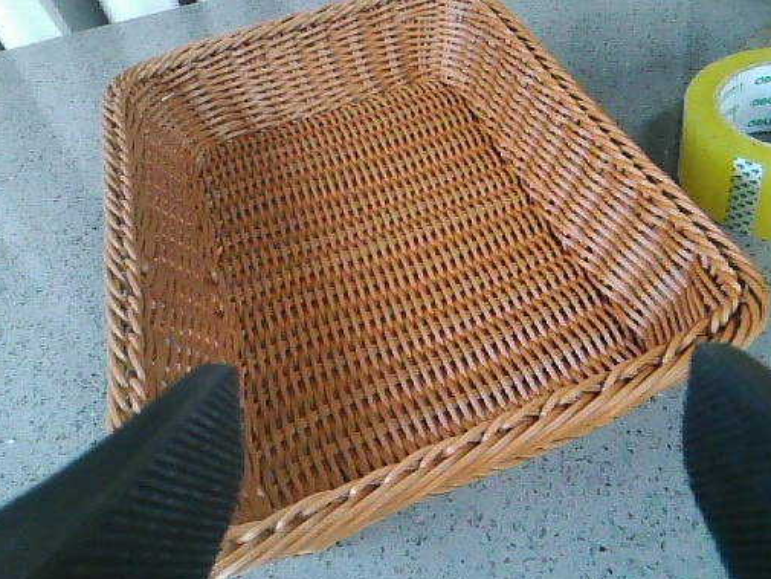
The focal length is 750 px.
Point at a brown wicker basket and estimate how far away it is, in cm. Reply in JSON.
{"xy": [370, 205], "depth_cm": 42.2}
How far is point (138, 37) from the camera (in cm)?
62.6
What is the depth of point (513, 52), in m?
0.433
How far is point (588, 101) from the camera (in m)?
0.380
